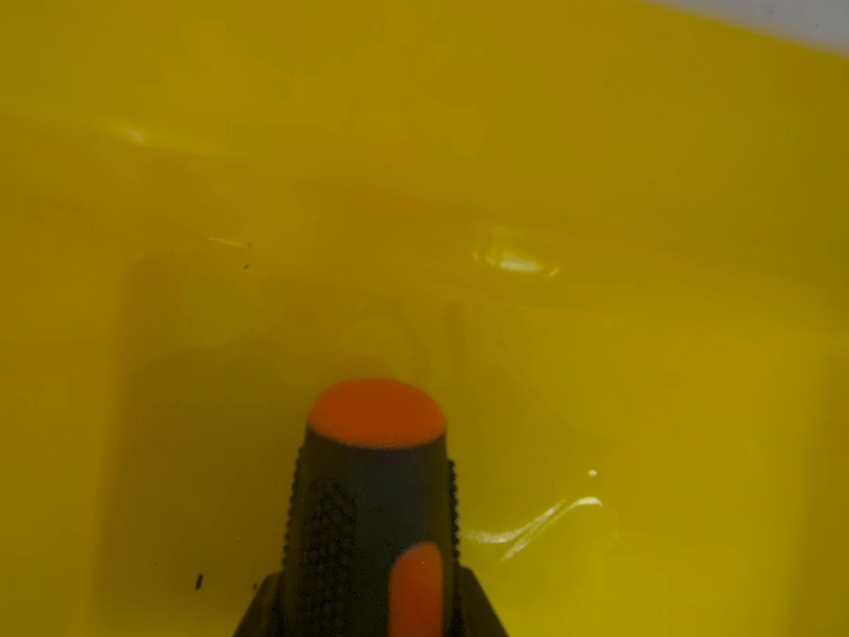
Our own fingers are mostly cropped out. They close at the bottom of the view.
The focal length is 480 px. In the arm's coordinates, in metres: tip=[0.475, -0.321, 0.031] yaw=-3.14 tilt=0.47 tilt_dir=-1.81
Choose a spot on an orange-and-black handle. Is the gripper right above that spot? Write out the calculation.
Orange-and-black handle: at (373, 510)
Spot straight below the gripper: (366, 607)
Error right in the image ≈ -0.002 m
Error up in the image ≈ 0.026 m
Image right, in the arm's axes = (cos(yaw), sin(yaw)) = (cos(-3.14), sin(-3.14)) = (-1.000, -0.002)
Image up, in the arm's axes = (-sin(yaw), cos(yaw)) = (0.002, -1.000)
Move = error right × image right + error up × image up = -0.002 × (-1.000, -0.002) + 0.026 × (0.002, -1.000) = (0.002, -0.026) m
New position = tip + move = (0.475, -0.321) + (0.002, -0.026) = (0.477, -0.347) m
Distance to move = √(0.002² + (-0.026)²) = 0.026 m
Lined up (within 0.02 m)? 0.026 ≥ 0.02, so no
